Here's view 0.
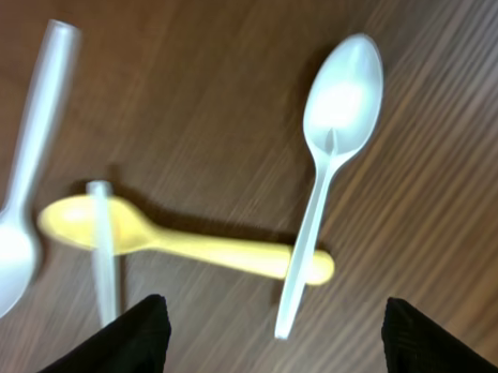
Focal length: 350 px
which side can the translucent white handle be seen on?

left

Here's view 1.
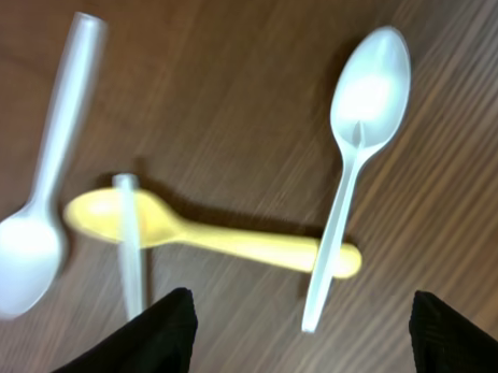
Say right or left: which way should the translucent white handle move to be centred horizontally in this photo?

right

